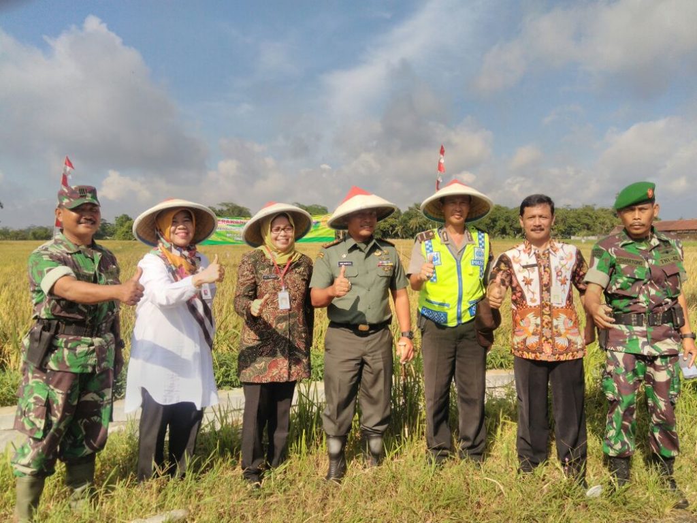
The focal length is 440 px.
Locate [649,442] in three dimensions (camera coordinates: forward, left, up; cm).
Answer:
(278, -190, -114)

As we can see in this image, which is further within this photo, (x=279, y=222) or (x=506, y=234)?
(x=506, y=234)

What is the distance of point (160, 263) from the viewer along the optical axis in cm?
249

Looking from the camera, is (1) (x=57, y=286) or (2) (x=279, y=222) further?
(2) (x=279, y=222)

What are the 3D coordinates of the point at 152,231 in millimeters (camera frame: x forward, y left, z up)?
(2932, 1303, 197)

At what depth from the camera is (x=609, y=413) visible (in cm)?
270

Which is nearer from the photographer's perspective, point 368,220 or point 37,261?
point 37,261

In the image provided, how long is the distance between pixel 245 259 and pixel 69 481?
5.13ft

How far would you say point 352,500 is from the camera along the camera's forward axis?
8.28 ft

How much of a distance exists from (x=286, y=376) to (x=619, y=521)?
205 centimetres

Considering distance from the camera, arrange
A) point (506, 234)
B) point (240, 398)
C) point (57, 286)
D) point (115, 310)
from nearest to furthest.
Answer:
1. point (57, 286)
2. point (115, 310)
3. point (240, 398)
4. point (506, 234)

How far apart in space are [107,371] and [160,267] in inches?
25.8

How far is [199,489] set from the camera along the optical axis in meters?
2.59

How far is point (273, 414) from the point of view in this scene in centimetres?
286

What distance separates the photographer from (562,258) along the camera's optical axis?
2795 mm

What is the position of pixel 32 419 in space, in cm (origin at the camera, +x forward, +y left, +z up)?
(219, 157, -78)

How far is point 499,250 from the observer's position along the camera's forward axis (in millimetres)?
24281

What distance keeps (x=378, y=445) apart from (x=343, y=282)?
115 centimetres

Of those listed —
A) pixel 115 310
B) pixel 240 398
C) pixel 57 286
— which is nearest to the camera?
pixel 57 286

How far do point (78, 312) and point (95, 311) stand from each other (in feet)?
0.33

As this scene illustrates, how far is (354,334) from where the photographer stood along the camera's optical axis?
9.25 feet

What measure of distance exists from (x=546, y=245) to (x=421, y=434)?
5.44 ft

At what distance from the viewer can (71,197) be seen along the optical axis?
2.32 m
